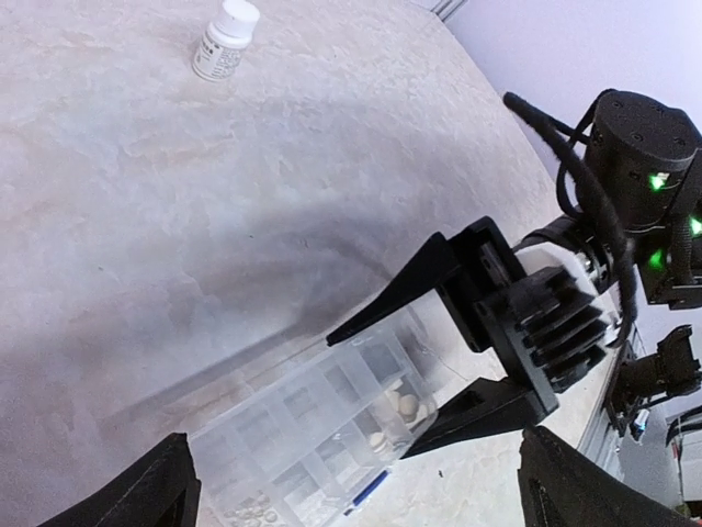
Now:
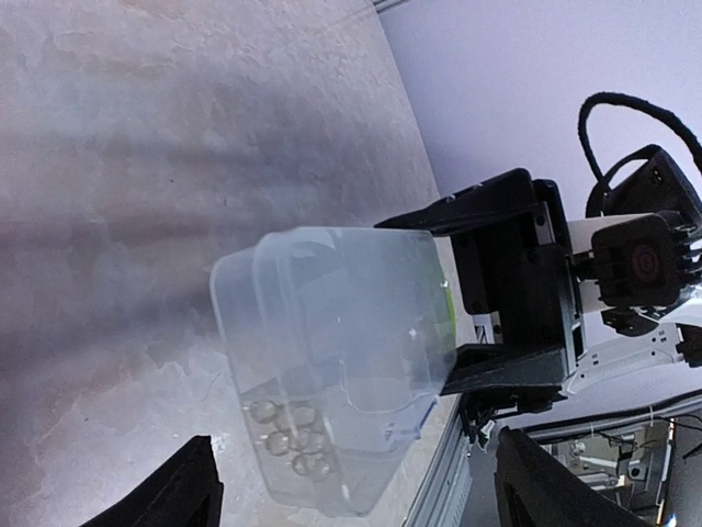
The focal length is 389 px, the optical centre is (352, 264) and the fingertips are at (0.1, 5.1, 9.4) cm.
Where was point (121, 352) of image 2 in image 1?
[220, 382]
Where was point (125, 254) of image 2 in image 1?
[217, 303]
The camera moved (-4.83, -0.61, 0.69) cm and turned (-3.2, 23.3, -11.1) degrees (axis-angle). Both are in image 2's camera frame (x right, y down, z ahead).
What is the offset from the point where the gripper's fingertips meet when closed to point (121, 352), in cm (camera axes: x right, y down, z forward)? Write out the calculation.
Match in image 1: (220, 382)
Lens distortion: too large to triangulate
Depth ≈ 13.2 cm
Right of the camera ≈ -9.1 cm
Down from the camera ≈ 3.5 cm
From the fingertips = (right, down, depth) − fingertips = (-9.1, 3.5, 13.2) − (0.1, 5.1, 9.4) = (-9.2, -1.6, 3.8) cm
Would closing now pinch that exact spot? no
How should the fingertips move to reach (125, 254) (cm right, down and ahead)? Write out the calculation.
Match in image 1: (217, 303)
Lens distortion: too large to triangulate
Depth ≈ 14.4 cm
Right of the camera ≈ -9.5 cm
Down from the camera ≈ -0.4 cm
From the fingertips = (right, down, depth) − fingertips = (-9.5, -0.4, 14.4) − (0.1, 5.1, 9.4) = (-9.6, -5.5, 5.0) cm
Would closing now pinch that exact spot? no
